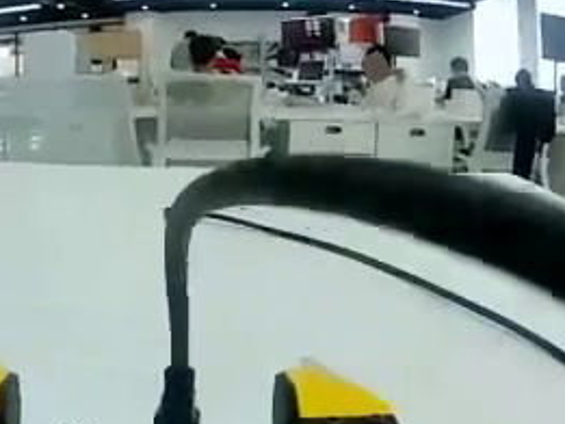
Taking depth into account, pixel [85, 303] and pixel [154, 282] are six centimetres apart.
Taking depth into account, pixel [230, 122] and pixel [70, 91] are one hundred twelve centimetres apart.
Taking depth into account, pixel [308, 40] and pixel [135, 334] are four hundred ninety-three centimetres apart.
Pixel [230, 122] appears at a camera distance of one hundred ninety-eight centimetres.
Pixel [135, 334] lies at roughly twenty-five centimetres from the camera.
